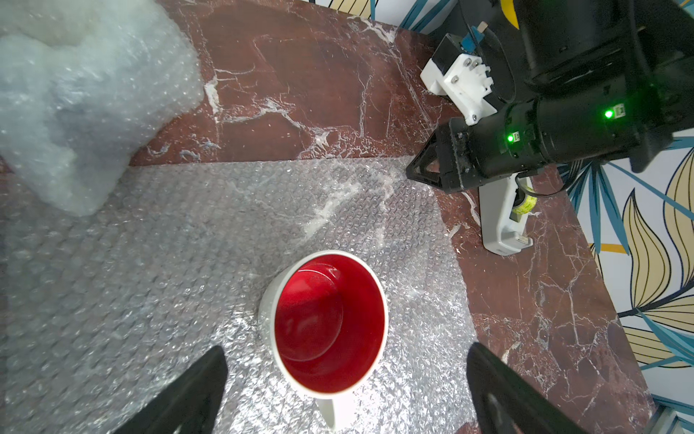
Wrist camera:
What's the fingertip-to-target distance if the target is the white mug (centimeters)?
14.4
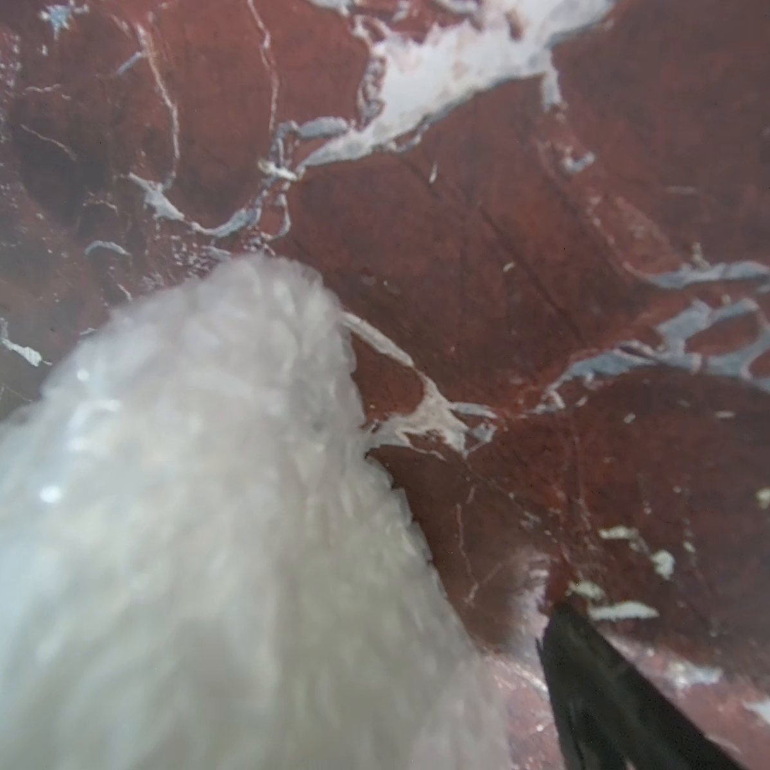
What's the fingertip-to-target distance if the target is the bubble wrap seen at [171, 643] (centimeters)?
4.4
